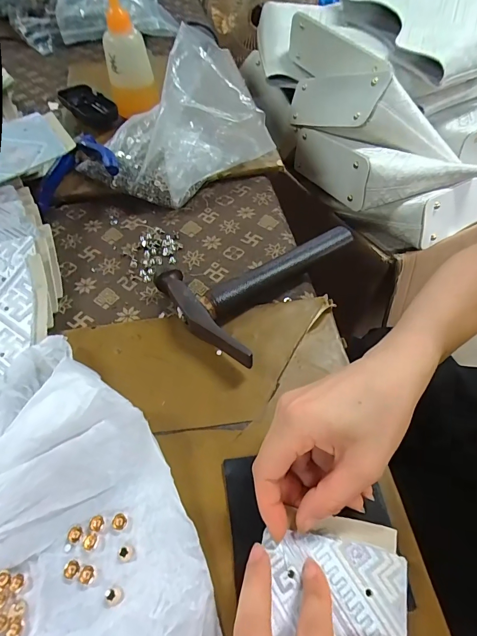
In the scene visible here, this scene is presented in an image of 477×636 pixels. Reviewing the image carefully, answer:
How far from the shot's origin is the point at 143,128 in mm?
464

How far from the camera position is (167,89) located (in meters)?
0.398

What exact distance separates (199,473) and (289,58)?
0.868 m

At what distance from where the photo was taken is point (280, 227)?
16.75 inches

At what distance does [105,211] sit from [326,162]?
439 millimetres

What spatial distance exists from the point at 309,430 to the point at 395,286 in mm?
517

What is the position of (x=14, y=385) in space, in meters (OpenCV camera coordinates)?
(-0.177, 0.053, 0.278)

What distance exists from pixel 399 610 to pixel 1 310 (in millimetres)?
392

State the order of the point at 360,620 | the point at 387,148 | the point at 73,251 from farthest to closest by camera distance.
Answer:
1. the point at 387,148
2. the point at 73,251
3. the point at 360,620

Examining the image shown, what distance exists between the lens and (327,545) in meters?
0.224

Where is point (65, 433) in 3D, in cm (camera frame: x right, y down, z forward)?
(-11.6, 7.7, 23.5)

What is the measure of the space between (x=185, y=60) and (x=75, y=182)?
20.0 centimetres

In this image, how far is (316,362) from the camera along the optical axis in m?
0.314

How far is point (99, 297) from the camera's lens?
370 millimetres

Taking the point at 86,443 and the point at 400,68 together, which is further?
the point at 400,68

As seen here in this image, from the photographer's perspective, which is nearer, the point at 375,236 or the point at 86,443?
the point at 86,443

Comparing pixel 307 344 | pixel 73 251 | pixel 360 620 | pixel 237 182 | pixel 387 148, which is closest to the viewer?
pixel 360 620

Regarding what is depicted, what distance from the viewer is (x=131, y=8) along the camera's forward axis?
635 mm

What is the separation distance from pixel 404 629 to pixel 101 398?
0.233 m

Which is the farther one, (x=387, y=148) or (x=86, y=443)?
(x=387, y=148)

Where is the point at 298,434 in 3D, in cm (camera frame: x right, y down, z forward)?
(3.6, 6.9, 20.8)

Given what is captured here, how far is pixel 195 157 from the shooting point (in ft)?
1.443

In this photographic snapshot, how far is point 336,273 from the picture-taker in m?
0.657
